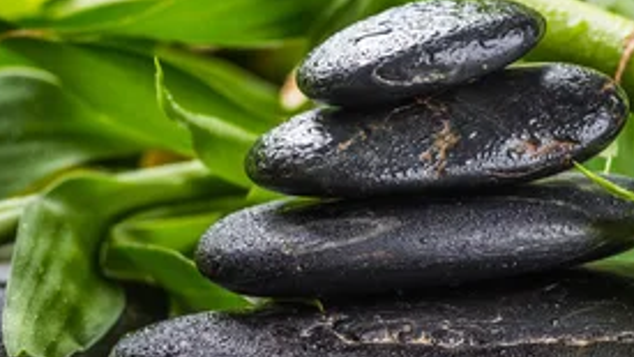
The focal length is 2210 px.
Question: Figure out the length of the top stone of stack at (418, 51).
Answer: I'd guess 3 cm.

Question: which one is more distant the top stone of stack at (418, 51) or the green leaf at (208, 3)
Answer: I'd go with the green leaf.

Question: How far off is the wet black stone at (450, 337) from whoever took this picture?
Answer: Looks like 30 cm.

